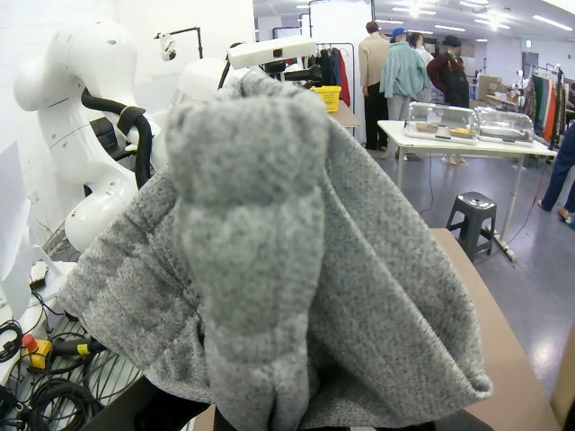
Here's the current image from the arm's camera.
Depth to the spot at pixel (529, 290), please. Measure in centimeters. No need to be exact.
172 cm
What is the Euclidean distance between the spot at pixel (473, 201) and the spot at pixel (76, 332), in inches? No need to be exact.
90 in
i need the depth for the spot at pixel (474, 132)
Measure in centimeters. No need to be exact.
171 cm
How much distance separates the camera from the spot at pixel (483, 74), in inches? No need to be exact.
179 in
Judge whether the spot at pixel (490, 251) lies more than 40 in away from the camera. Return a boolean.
true
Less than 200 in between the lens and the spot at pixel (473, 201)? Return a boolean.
true
